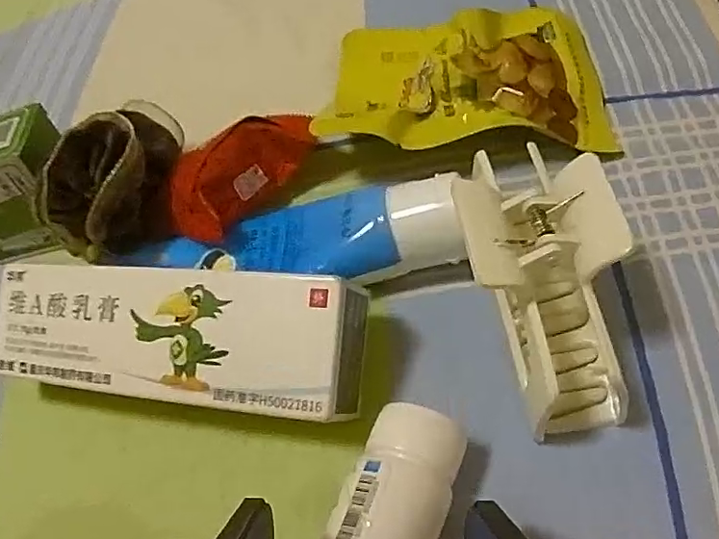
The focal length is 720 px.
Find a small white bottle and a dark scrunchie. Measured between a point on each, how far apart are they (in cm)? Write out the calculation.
Small white bottle: pixel (391, 505), depth ≈ 16.3 cm
Dark scrunchie: pixel (104, 185), depth ≈ 22.5 cm
Offset across the image ≈ 12.9 cm
Depth offset = 22.5 - 16.3 = 6.2 cm
Total distance = sqrt(offset across the image^2 + depth offset^2) = sqrt(12.9^2 + 6.2^2) = 14.3 cm
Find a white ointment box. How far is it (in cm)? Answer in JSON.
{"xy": [185, 342], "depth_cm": 19.7}
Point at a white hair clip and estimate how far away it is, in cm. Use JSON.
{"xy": [550, 295], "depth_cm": 17.5}
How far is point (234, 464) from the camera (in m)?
0.208
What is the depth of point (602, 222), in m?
0.170
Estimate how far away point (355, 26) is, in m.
0.296
